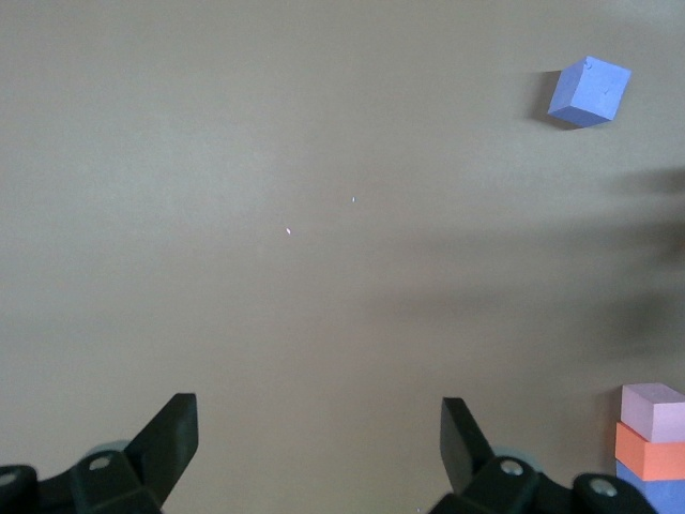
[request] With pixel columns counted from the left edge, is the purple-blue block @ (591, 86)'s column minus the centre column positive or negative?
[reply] positive
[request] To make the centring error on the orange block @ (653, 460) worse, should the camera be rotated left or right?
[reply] left
